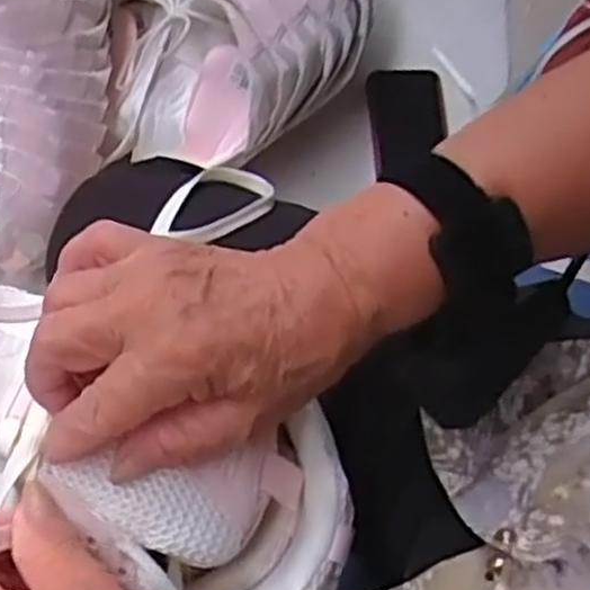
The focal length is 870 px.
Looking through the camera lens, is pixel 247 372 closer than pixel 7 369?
Yes

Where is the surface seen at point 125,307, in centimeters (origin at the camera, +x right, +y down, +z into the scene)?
(-6.1, 0.5, 30.6)

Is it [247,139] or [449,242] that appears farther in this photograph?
[247,139]

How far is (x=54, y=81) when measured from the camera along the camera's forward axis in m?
0.815

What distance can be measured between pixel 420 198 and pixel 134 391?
0.407 ft

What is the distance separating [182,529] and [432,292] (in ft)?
0.425

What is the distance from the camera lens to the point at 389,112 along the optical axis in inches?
39.49

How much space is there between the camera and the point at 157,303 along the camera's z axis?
29.9 centimetres

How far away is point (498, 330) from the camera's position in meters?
0.345

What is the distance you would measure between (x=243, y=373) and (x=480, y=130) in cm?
12.9

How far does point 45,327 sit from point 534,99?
0.661ft

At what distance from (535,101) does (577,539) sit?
16.2 centimetres

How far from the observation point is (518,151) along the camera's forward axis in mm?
325

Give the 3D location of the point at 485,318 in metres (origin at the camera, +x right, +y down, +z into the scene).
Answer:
(0.071, 0.008, 0.341)

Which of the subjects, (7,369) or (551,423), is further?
(551,423)

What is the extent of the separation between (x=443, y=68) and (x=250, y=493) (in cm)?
78.9

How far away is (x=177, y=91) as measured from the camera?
885mm

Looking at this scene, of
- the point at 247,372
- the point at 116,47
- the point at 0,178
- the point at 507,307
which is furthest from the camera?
the point at 116,47

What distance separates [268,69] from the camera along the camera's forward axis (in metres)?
0.827

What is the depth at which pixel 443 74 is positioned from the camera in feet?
3.387

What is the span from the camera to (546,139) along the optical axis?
324 mm

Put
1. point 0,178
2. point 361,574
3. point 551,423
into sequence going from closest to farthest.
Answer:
1. point 551,423
2. point 361,574
3. point 0,178

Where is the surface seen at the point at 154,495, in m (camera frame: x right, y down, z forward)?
(-0.054, 0.077, 0.330)
